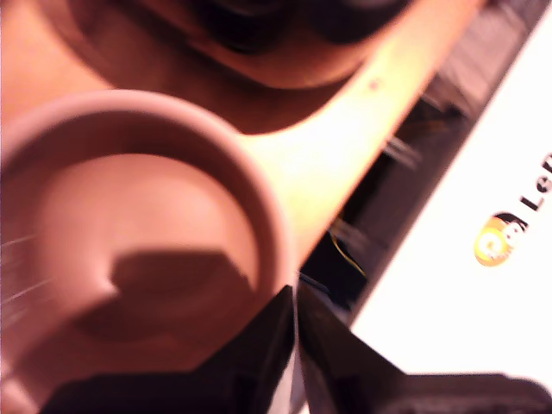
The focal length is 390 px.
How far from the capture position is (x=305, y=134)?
32.0 cm

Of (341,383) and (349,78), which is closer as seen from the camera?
(341,383)

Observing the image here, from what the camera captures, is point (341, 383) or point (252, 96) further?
point (252, 96)

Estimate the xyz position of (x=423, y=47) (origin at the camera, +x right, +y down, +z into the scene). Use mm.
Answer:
(120, -132, 326)

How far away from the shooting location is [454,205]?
12.43 inches

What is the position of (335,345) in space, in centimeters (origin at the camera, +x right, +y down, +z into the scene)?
(1.3, 3.2, 8.8)

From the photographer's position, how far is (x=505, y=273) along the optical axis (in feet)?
1.054

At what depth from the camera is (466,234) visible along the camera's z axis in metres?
0.317

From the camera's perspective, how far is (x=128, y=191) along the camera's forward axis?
0.897ft

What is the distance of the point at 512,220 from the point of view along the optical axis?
1.047ft

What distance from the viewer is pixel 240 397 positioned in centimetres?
6.1

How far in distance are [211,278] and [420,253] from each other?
16.7 centimetres

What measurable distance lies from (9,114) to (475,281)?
379mm

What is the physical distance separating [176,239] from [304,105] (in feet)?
0.480

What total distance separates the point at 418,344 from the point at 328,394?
273mm

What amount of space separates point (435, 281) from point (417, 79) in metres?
0.168

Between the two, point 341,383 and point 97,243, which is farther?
point 97,243

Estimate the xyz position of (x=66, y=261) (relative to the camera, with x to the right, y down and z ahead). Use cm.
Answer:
(-14.2, 3.8, 26.3)

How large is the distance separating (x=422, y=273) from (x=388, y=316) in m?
0.044

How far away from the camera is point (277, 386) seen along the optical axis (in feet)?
0.306

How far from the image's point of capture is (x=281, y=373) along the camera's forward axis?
9.9 centimetres
